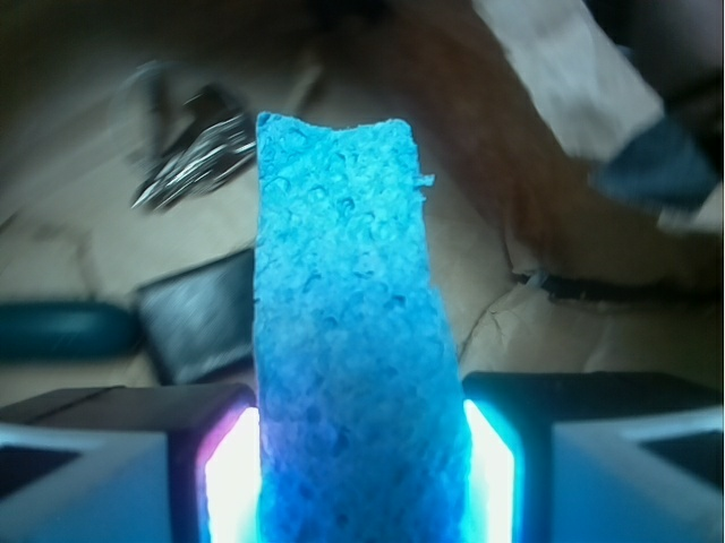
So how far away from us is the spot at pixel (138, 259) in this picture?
0.144 meters
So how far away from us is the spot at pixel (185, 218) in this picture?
0.149 meters
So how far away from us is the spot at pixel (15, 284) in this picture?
0.136 meters
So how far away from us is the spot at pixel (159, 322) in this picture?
0.134 meters
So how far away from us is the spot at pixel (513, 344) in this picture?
0.154 meters
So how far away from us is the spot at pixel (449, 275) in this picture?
0.163 meters
